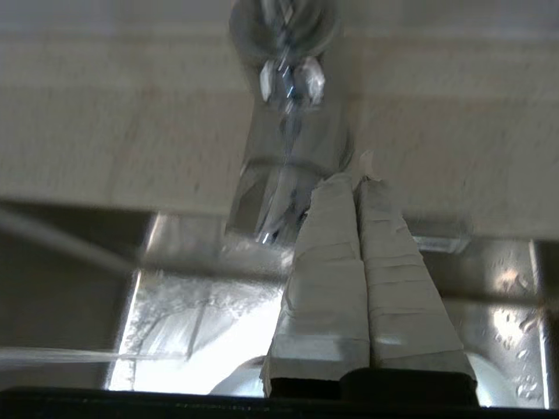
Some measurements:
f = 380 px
Query: camera to the spot at pixel (549, 36) distance pls
Use centimeters.
Result: Approximately 23.9 centimetres.
Query: For this image, determine the depth of the spot at pixel (177, 22). Use centimeters.
Result: Approximately 30.0 centimetres.
Query: distance camera the spot at pixel (216, 71)
Use centimeters.
Result: Approximately 28.8 centimetres.
Query: Need depth of the spot at pixel (2, 210) from the camera. Use centimeters.
Result: Approximately 30.5 centimetres.
Query: Seen from the camera, which is farther off, the spot at pixel (10, 379) or the spot at pixel (25, 202)?
Result: The spot at pixel (10, 379).
Query: Is the spot at pixel (200, 153) less than 55 centimetres out from the lens? Return a boolean.
Result: True
Query: How distant is the spot at pixel (10, 379) from the spot at pixel (216, 71), in centimeters?
Result: Approximately 31.5 centimetres.
